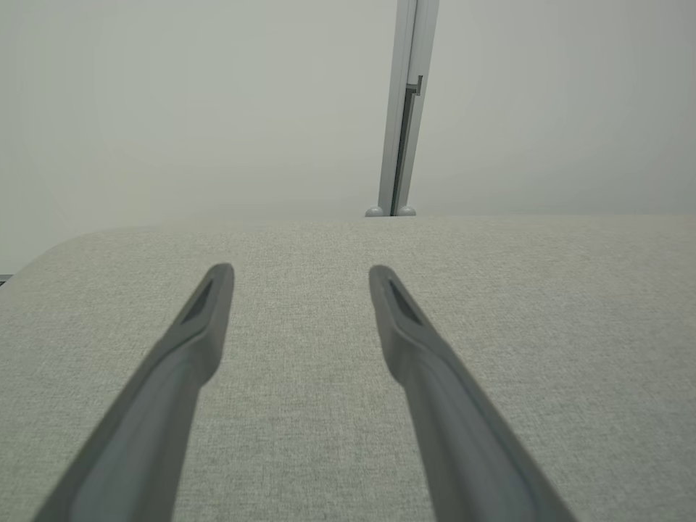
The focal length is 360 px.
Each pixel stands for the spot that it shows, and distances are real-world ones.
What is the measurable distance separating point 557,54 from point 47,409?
865 millimetres

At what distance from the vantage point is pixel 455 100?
686 millimetres

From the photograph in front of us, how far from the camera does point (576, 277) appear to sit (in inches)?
13.94

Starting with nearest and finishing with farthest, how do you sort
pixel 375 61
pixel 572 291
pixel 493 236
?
pixel 572 291, pixel 493 236, pixel 375 61

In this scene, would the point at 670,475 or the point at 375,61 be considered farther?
the point at 375,61

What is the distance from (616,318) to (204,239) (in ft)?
1.345

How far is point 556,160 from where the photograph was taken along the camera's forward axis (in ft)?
2.518

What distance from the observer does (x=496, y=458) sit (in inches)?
2.37

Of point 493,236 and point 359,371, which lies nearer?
point 359,371

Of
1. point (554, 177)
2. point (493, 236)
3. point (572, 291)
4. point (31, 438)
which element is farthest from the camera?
point (554, 177)

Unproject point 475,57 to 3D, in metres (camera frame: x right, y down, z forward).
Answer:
(0.229, -0.368, 0.647)

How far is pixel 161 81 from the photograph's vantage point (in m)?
0.620

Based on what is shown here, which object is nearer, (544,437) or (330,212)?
(544,437)

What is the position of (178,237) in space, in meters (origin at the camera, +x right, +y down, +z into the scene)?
(-0.209, -0.030, 0.419)

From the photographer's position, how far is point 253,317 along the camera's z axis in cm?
29.2

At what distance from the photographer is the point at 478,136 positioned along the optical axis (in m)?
0.728

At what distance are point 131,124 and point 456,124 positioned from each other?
2.121 feet

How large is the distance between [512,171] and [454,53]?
27.5cm

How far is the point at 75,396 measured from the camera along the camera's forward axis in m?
0.223

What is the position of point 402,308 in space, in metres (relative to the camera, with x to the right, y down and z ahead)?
(0.013, 0.012, 0.091)

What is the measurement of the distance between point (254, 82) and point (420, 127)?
1.088 ft

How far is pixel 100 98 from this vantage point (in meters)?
0.625

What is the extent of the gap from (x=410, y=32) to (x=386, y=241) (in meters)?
0.434
